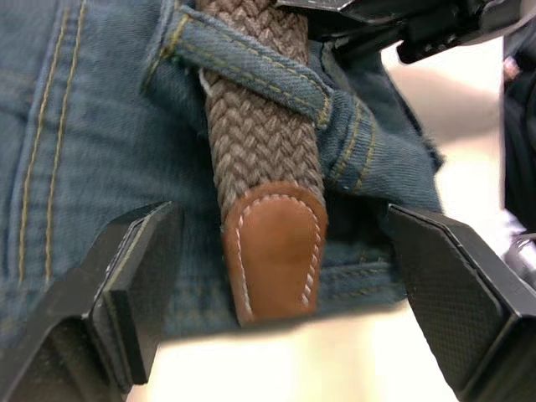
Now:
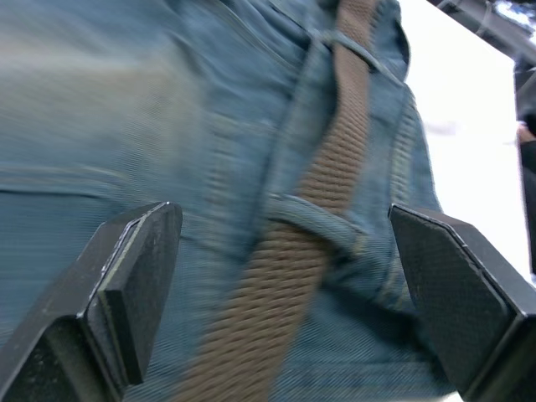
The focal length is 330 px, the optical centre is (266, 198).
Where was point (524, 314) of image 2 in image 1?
on the gripper
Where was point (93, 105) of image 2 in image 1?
out of view
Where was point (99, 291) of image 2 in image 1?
on the gripper
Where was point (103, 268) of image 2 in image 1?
on the gripper
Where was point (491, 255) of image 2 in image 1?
on the gripper
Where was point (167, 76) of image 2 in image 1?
out of view
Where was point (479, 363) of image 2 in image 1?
on the gripper
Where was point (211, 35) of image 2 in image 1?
out of view
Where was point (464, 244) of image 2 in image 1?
on the gripper
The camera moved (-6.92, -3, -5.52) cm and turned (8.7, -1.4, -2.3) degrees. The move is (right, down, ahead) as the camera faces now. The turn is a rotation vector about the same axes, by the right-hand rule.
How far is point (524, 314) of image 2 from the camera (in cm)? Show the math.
In image 1: it moves with the camera, so can't triangulate
Depth by eye ~ 5.5 cm
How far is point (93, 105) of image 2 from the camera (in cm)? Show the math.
In image 1: out of view, so can't triangulate
Depth by eye ~ 16.7 cm
